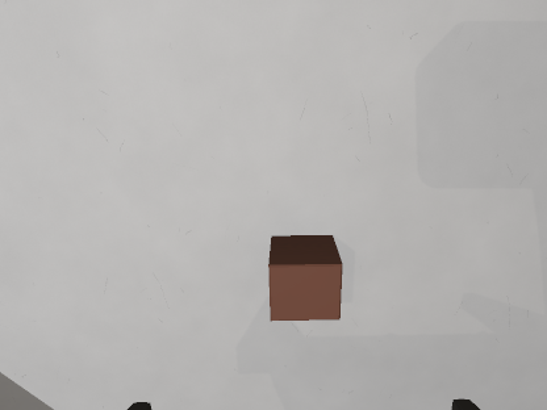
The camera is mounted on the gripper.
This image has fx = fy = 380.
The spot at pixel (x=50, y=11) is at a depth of 232 millimetres.
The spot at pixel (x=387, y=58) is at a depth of 231 millimetres.
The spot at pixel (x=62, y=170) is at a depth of 254 millimetres.
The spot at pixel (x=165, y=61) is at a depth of 236 millimetres.
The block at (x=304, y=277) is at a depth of 213 millimetres.
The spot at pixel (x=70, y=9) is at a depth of 231 millimetres.
